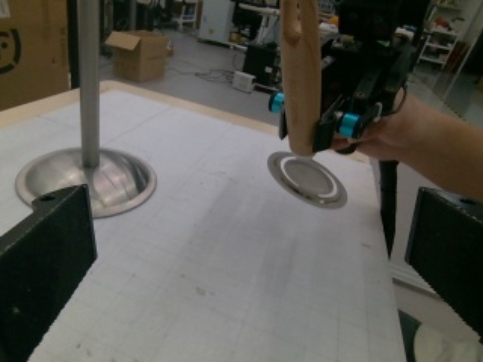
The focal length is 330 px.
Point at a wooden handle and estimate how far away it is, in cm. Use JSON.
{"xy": [296, 58], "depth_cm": 17.1}
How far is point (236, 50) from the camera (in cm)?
479.3
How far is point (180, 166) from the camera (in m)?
0.438
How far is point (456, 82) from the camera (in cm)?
507.5
